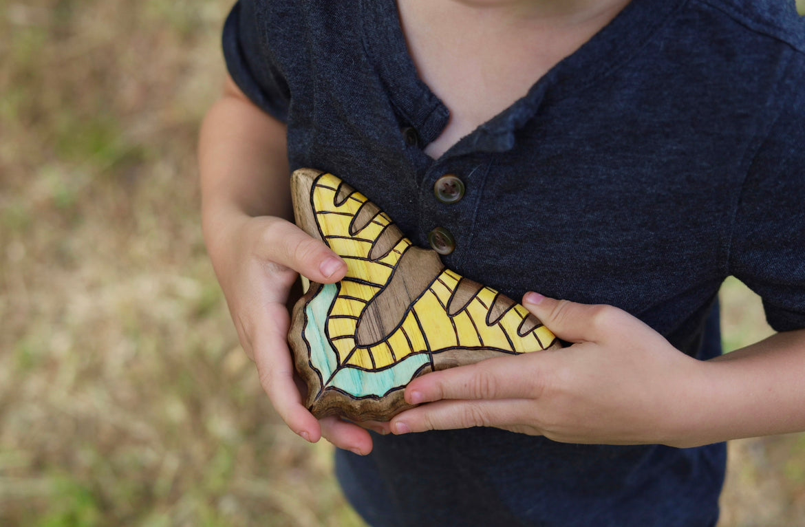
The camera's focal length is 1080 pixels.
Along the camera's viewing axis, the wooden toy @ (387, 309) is 46.0 cm out.
